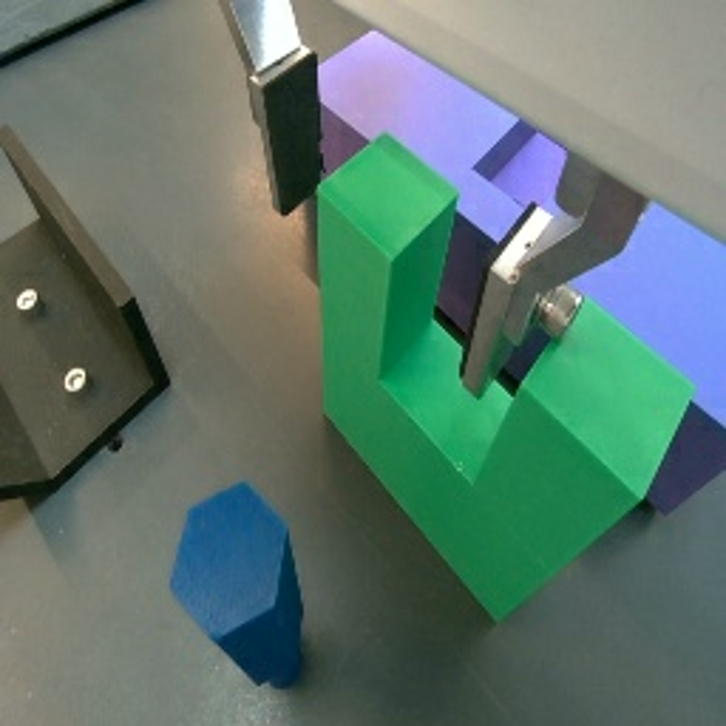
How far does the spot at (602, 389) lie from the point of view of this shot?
I'd say 10.6 centimeters.
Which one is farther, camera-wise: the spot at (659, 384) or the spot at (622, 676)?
The spot at (622, 676) sits farther back.
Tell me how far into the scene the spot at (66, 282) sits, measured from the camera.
Approximately 23.1 centimeters.
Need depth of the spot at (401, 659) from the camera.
The camera is 16.5 centimeters from the spot at (401, 659).
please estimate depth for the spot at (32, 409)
Depth: 19.8 centimeters.
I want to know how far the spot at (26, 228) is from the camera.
24.6 centimeters from the camera.
